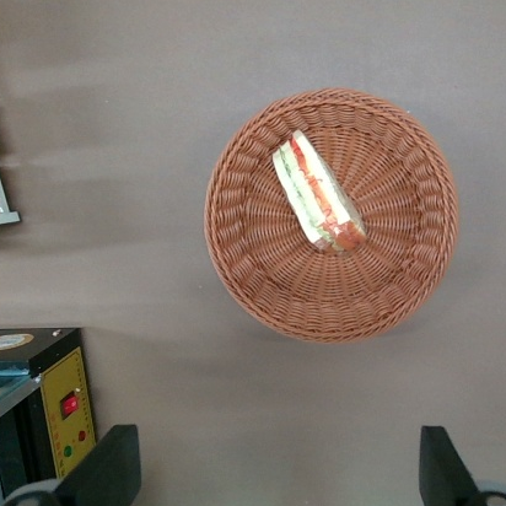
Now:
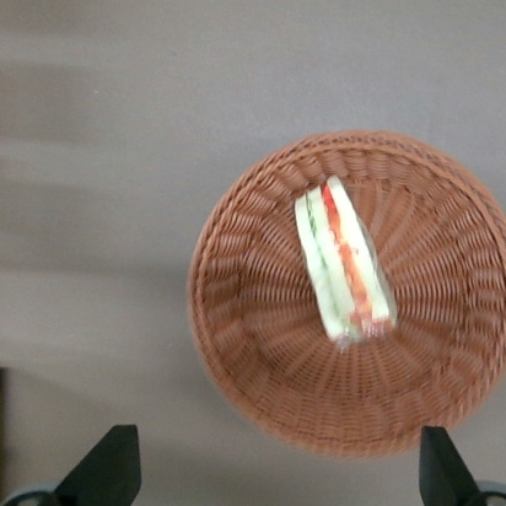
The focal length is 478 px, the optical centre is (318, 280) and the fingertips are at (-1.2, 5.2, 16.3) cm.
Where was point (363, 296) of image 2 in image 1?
[329, 210]
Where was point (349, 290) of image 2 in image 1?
[319, 208]
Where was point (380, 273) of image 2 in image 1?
[344, 196]
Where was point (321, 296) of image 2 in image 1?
[301, 218]
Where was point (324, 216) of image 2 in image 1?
[295, 161]
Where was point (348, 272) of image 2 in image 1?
[317, 196]
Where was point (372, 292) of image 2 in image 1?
[335, 206]
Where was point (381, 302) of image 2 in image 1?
[343, 212]
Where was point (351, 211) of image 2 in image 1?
[313, 152]
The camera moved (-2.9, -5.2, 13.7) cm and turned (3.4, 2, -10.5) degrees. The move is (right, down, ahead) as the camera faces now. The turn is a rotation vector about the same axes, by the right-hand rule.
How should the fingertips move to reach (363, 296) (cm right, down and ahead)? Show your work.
In image 1: (329, 210)
Lens distortion: small
Corrected for the turn = (329, 210) rotated by (-3.4, -2, 10.5) degrees = (322, 240)
Disparity in y = 240 - 296 = -56 px
Pixels from centre = 240 - 280 = -40 px
Depth = (focal length * move down - pixels from centre * move ahead) / disparity = (478 * (-5.2) - (-40) * 13.7) / (-56) = (-2485.6 - (-548)) / (-56) = -1937.6 / (-56) = 34.6 cm
Right of the camera = (x - centre x) * depth / focal length = (363 - 318) * 34.6 / 478 = 3.3 cm
Down from the camera = (y - centre y) * depth / focal length = (296 - 280) * 34.6 / 478 = 1.2 cm
From the fingertips = (right, down, depth) - fingertips = (3.3, 1.2, 34.6) - (-1.2, 5.2, 16.3) = (4.5, -4.0, 18.3) cm
Between the fingers? no
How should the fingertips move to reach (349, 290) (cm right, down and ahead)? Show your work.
In image 1: (319, 208)
Lens distortion: small
Corrected for the turn = (319, 208) rotated by (-3.4, -2, 10.5) degrees = (313, 236)
Disparity in y = 236 - 290 = -54 px
Pixels from centre = 236 - 280 = -44 px
Depth = (focal length * move down - pixels from centre * move ahead) / disparity = (478 * (-5.2) - (-44) * 13.7) / (-54) = (-2485.6 - (-602.8)) / (-54) = -1882.8 / (-54) = 34.9 cm
Right of the camera = (x - centre x) * depth / focal length = (349 - 318) * 34.9 / 478 = 2.3 cm
Down from the camera = (y - centre y) * depth / focal length = (290 - 280) * 34.9 / 478 = 0.7 cm
From the fingertips = (right, down, depth) - fingertips = (2.3, 0.7, 34.9) - (-1.2, 5.2, 16.3) = (3.5, -4.5, 18.6) cm
Between the fingers? no
